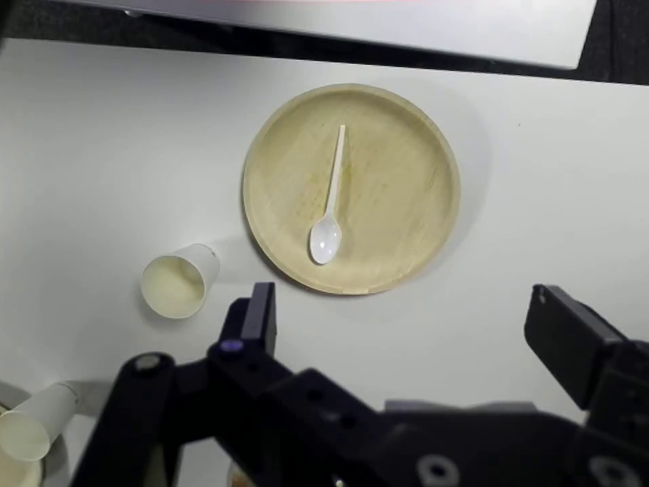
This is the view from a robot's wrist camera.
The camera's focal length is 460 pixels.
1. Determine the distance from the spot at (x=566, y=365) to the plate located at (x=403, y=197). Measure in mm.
Roughly 423 millimetres.
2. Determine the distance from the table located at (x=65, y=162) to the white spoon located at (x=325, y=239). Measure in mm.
Roughly 347 millimetres.
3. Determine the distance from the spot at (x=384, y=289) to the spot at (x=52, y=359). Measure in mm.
Roughly 495 millimetres.
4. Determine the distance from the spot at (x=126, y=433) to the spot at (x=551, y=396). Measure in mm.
Roughly 642 millimetres.
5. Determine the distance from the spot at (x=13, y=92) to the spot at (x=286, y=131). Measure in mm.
Roughly 349 millimetres.
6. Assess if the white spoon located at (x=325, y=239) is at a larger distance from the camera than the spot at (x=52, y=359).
No.
